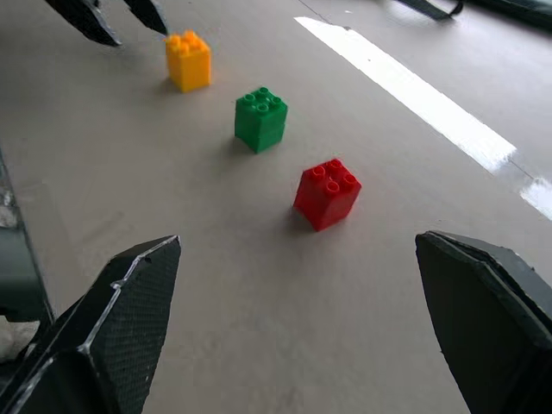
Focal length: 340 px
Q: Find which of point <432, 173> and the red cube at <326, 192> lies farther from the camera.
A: point <432, 173>
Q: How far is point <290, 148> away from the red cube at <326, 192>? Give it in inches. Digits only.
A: 3.4
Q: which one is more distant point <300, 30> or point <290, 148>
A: point <300, 30>
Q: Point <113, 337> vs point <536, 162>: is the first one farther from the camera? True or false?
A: false
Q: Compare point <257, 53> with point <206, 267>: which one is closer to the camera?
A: point <206, 267>
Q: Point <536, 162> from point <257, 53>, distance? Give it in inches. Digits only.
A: 12.1
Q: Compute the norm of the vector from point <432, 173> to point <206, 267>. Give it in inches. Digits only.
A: 8.3
